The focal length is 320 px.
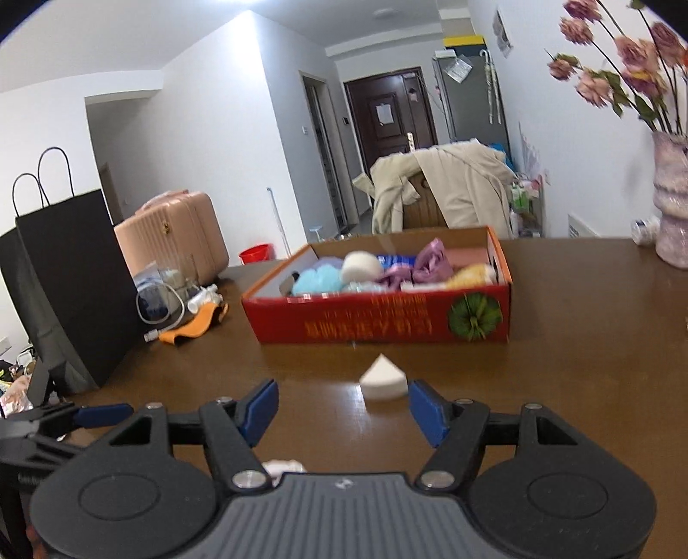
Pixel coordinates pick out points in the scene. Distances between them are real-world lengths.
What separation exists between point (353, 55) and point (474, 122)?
2642mm

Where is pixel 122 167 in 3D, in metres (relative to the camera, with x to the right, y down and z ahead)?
(-3.003, -1.931, 3.182)

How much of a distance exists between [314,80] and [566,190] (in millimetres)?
3384

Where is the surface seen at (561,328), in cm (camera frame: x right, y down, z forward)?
(24.9, 2.0, 30.9)

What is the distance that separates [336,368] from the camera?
352 mm

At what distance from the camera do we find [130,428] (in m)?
0.07

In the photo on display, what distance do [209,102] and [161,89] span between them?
84.1 centimetres

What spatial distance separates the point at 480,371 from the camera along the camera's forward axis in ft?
0.96

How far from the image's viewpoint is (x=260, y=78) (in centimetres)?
226.6

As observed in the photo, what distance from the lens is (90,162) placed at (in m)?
1.96

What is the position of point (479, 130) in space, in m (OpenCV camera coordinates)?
(1.213, -1.654, 2.402)

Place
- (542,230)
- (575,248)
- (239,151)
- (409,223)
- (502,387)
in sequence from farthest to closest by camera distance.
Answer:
(239,151)
(542,230)
(409,223)
(575,248)
(502,387)

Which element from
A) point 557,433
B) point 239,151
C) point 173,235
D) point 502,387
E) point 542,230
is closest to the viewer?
point 557,433

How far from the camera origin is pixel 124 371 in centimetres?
45.3

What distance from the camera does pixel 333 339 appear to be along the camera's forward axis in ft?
1.27

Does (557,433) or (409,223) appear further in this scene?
(409,223)

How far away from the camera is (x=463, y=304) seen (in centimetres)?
30.9

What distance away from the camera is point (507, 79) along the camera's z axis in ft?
5.63

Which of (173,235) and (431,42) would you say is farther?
(431,42)

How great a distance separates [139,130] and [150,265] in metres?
3.74

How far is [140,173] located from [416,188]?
12.300ft

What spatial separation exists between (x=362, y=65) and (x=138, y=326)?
15.924ft

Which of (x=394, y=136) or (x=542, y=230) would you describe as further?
(x=394, y=136)
